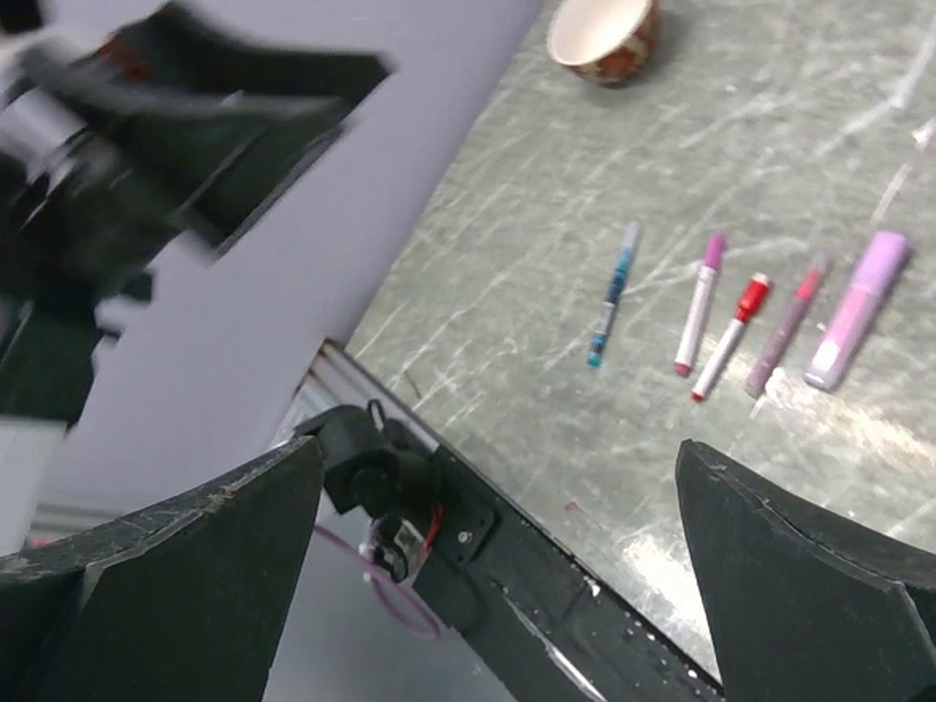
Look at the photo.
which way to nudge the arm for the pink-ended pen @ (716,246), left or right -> That's right.
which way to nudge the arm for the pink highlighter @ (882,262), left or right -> That's right.
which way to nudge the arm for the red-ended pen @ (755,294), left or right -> That's right.
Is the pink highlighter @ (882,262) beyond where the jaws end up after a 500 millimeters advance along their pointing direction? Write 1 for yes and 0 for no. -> 0
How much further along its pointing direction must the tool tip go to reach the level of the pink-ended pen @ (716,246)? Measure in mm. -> 343 millimeters from the fingertips.
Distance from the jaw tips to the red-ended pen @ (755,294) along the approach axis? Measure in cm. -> Looks like 28.3 centimeters.
